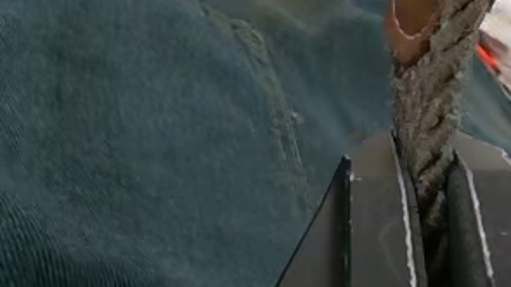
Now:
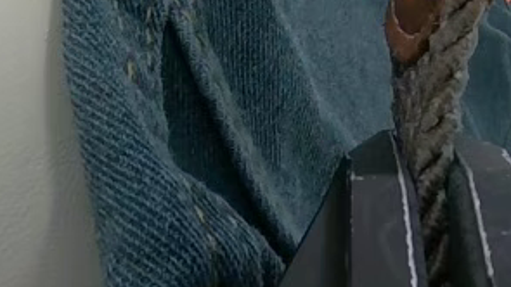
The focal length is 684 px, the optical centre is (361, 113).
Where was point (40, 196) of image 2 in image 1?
out of view
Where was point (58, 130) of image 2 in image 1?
out of view
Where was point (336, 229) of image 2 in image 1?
on the gripper
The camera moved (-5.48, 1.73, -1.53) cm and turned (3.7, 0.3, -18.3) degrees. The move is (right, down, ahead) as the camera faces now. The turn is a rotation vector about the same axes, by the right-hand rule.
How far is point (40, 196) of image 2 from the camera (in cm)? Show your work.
In image 1: out of view, so can't triangulate
Depth: about 8.8 cm
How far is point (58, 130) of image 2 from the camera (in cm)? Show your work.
In image 1: out of view, so can't triangulate
Depth: about 9.3 cm
